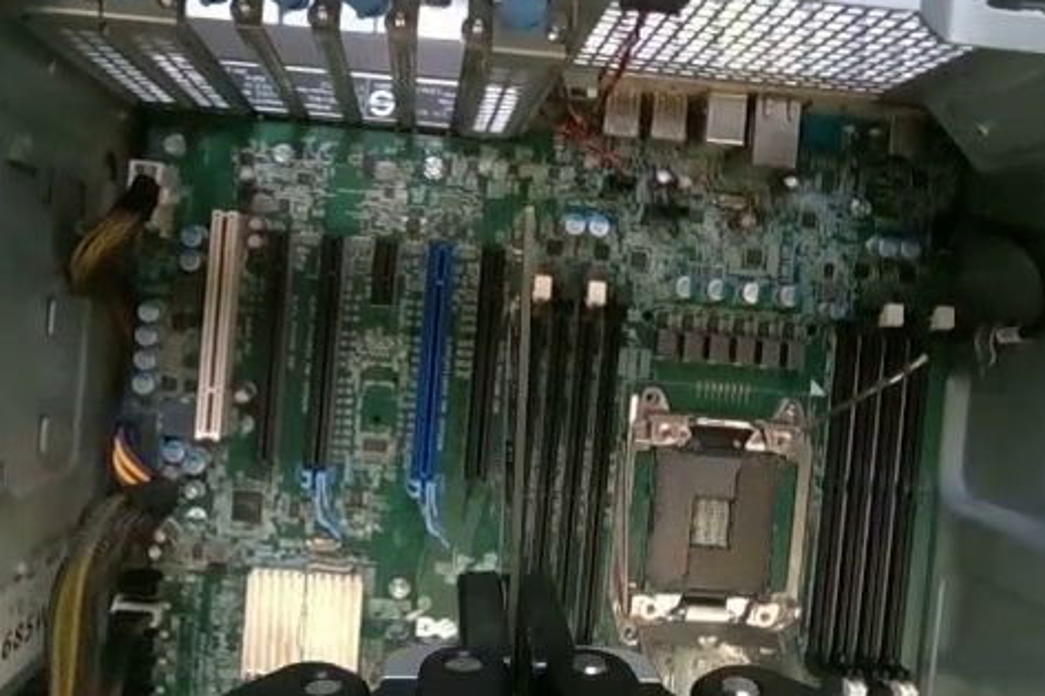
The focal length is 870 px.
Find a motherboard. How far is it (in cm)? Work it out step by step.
Location: (429, 359)
Opposite edges: (122, 415), (935, 404)
Apparent size = √((935 - 122)² + (415 - 404)²) = 813 px
True size ≈ 32.2 cm
Distance from the camera = focal length · true size / apparent size = 870 · 32.2 / 813 = 34.5 cm
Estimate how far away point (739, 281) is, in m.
0.344
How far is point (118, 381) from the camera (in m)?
0.335
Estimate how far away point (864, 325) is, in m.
0.344
